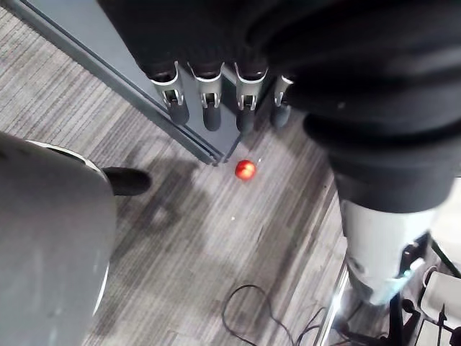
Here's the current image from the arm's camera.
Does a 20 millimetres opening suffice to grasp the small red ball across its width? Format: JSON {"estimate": false}
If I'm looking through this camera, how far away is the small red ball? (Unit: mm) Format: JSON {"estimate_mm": 644}
